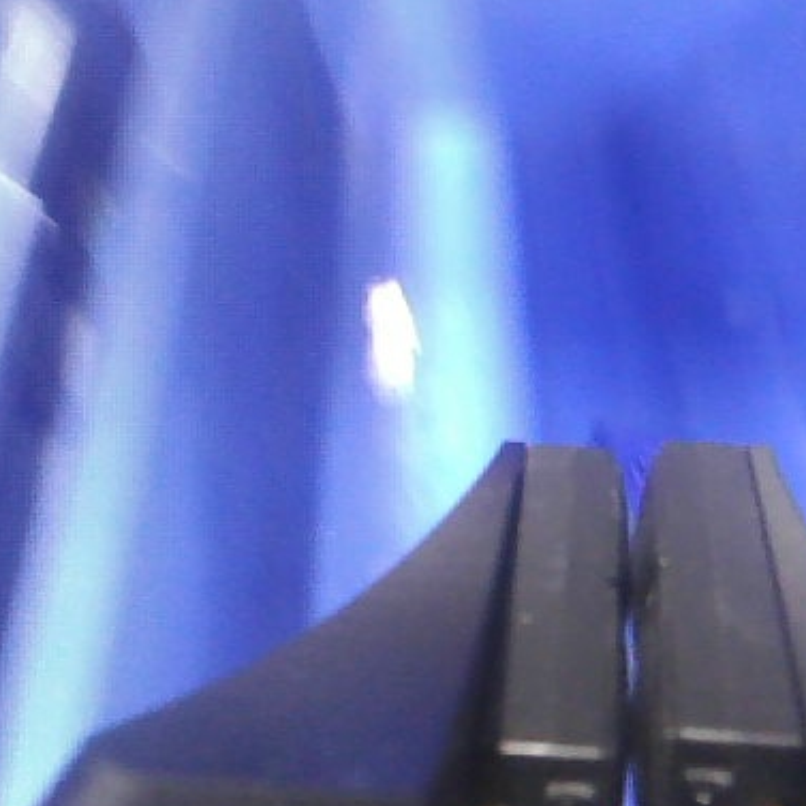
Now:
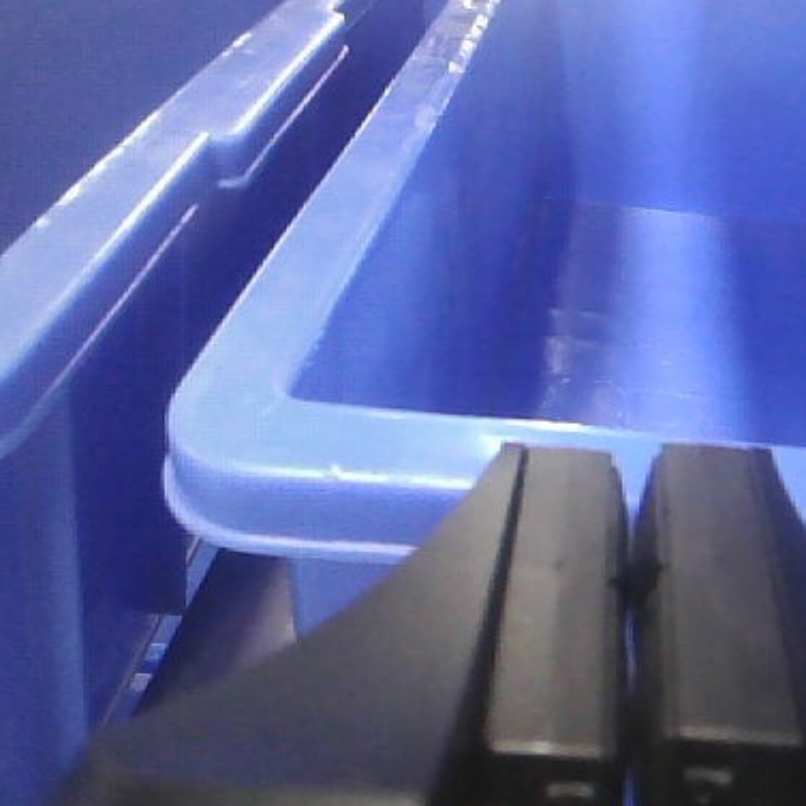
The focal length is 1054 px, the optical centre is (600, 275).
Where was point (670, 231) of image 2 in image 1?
[451, 151]
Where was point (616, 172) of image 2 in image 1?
[389, 91]
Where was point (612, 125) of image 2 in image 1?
[376, 49]
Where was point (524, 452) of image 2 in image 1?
on the gripper
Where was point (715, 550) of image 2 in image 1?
on the gripper
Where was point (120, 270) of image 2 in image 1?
out of view
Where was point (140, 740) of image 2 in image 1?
on the gripper
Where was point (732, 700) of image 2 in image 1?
on the gripper
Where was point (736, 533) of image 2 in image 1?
on the gripper
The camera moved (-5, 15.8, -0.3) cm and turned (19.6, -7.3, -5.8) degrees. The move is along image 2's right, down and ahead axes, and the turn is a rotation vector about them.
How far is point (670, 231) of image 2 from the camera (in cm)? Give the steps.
Match in image 1: (451, 151)
Lens distortion: small
With the camera's turn undone = (451, 151) rotated by (-19.6, 7.3, 5.8) degrees = (581, 508)
Shift in y = 508 - 231 = 277 px
Pixels from centre = 508 - 275 = 233 px
Depth = (focal length * move down - pixels from centre * move ahead) / shift = (1054 * 15.8 - 233 * (-0.3)) / 277 = (16653.2 - (-69.9)) / 277 = 16723.1 / 277 = 60.4 cm
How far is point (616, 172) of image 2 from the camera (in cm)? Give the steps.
Match in image 1: (389, 91)
Lens distortion: small
With the camera's turn undone = (389, 91) rotated by (-19.6, 7.3, 5.8) degrees = (528, 442)
Shift in y = 442 - 172 = 270 px
Pixels from centre = 442 - 275 = 167 px
Depth = (focal length * move down - pixels from centre * move ahead) / shift = (1054 * 15.8 - 167 * (-0.3)) / 270 = (16653.2 - (-50.1)) / 270 = 16703.3 / 270 = 61.9 cm
